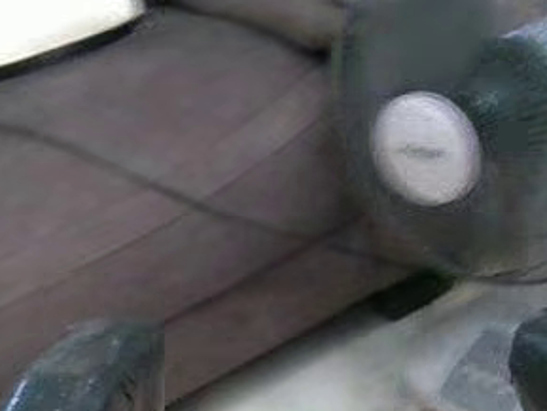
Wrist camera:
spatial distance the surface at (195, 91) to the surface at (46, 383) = 31.2 inches
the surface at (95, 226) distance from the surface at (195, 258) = 4.5 inches
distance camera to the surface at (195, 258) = 32.6 inches
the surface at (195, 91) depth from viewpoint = 33.5 inches
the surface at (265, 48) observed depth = 35.4 inches
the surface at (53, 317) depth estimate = 30.5 inches
